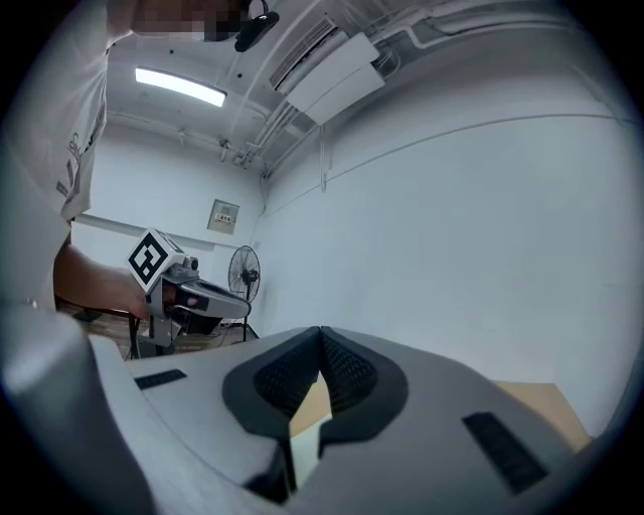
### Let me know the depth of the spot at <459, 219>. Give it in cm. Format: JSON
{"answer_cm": 61.7}

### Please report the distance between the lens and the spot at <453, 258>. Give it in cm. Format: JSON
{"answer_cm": 62.1}

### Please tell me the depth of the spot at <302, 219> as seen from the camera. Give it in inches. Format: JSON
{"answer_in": 65.8}

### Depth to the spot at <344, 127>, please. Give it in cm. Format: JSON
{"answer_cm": 146.8}

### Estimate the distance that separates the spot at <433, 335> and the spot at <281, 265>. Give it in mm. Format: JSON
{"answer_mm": 1658}

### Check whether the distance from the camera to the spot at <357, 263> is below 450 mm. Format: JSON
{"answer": false}

